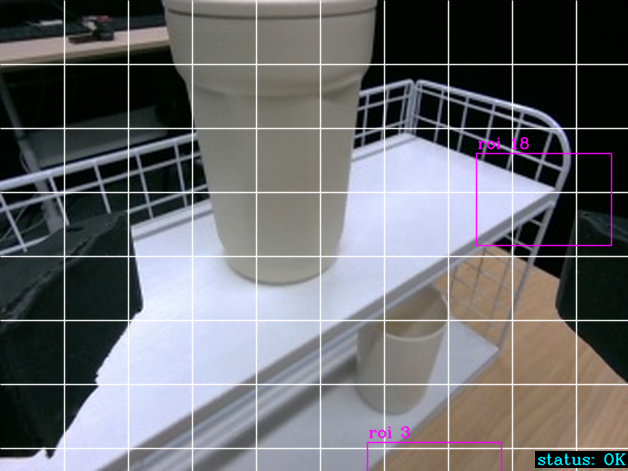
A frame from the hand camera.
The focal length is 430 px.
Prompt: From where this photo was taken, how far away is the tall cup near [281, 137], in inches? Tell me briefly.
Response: About 7.9 inches.

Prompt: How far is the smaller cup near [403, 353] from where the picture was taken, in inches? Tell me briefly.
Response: Roughly 12.6 inches from the viewpoint.

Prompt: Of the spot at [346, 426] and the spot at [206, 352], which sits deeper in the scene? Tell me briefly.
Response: The spot at [346, 426] is farther.

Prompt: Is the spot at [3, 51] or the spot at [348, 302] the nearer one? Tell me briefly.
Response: The spot at [348, 302].

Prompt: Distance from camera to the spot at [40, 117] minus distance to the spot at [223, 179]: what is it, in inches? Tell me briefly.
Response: Around 60.3 inches, I think.

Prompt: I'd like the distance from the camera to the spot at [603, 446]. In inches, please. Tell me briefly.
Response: The spot at [603, 446] sits about 14.4 inches away.

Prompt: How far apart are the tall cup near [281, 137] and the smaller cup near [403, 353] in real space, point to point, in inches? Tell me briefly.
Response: ~7.8 inches

